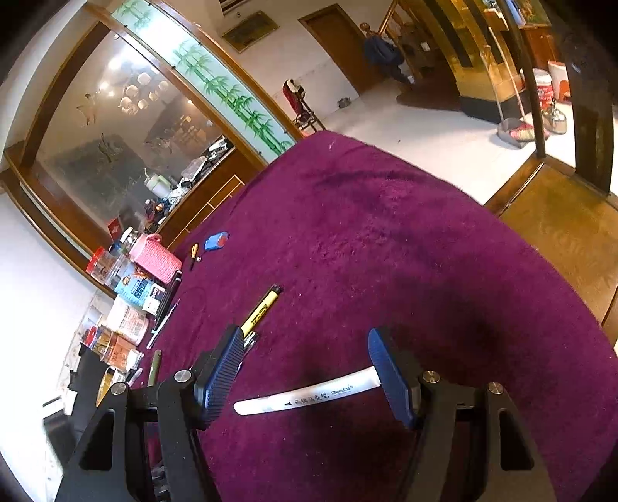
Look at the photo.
> Let me know the depth of point x=148, y=159.
~109.1cm
> What is the depth value of the white marker at x=309, y=396?
~14.0cm
> depth of point x=164, y=207
~115.1cm
> Between point x=175, y=288 and the white marker at x=309, y=396, what's the distance?
~46.9cm
> Please identify which of point x=360, y=80 and point x=207, y=251 is nearest the camera.
point x=207, y=251
> Kindly provide the distance between point x=207, y=251 and point x=411, y=286.
~46.3cm
> What is the Euclidean distance between point x=148, y=159 and point x=164, y=207?
~34.0cm
